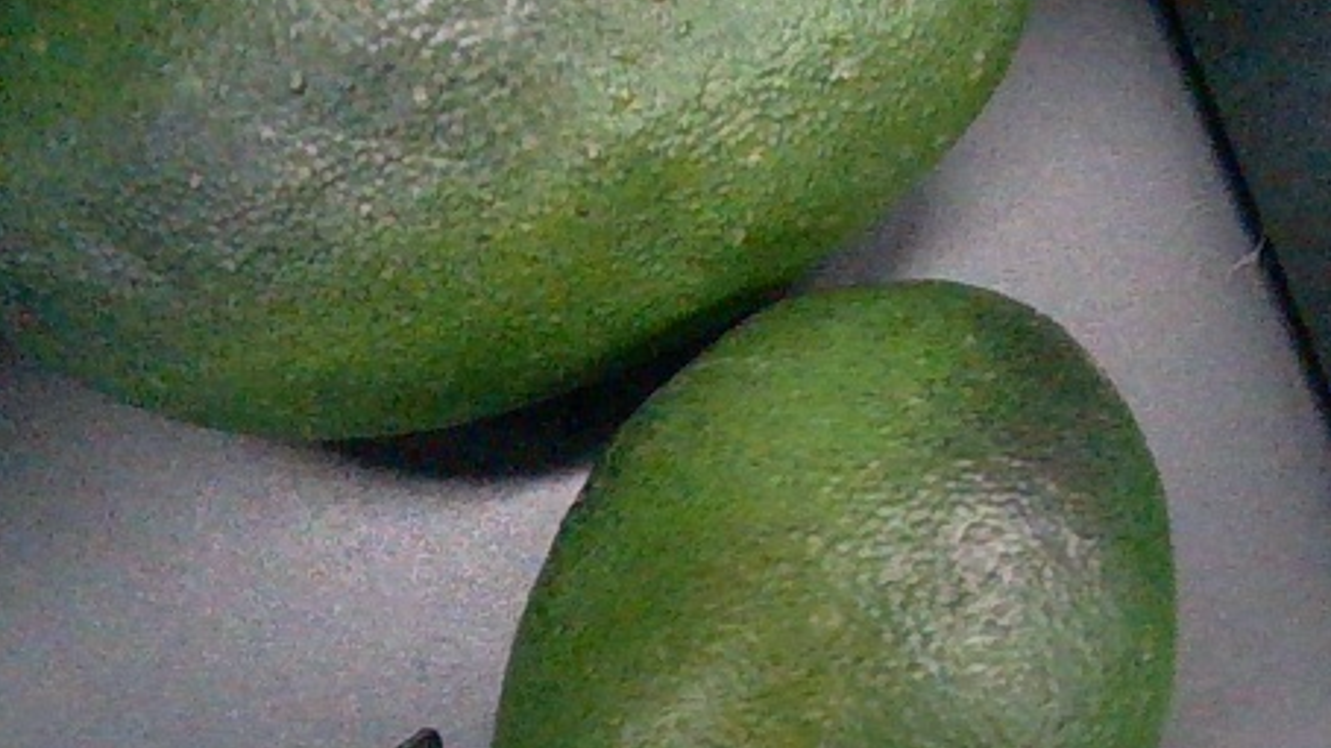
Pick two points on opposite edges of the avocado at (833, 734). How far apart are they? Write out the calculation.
True size ≈ 5.5 cm
Endpoints: (496, 734), (1156, 734)
Apparent size = 1156 - 496 = 660 px
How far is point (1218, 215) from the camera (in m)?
0.145
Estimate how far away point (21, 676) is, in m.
0.123
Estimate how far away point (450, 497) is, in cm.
12.8
